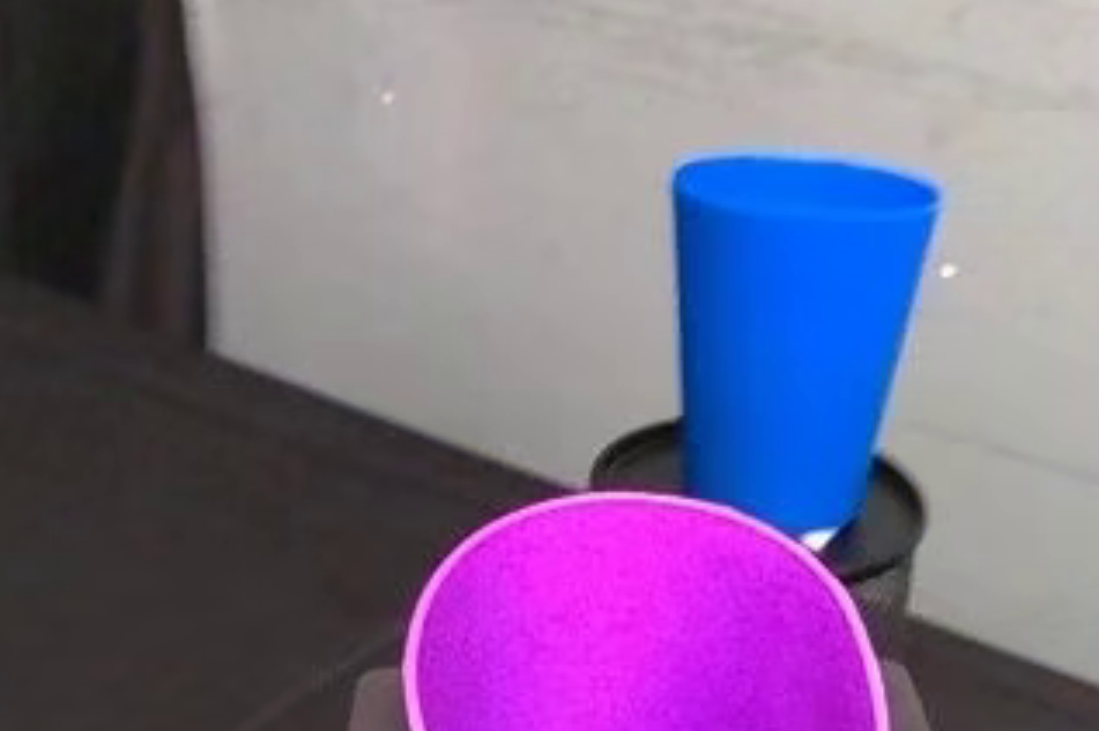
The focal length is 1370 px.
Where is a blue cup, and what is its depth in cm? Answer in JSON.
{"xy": [799, 251], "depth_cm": 29.8}
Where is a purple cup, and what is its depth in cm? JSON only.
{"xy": [646, 701], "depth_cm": 17.1}
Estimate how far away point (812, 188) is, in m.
0.352
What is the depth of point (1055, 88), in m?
0.665
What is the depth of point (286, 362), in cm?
108.5
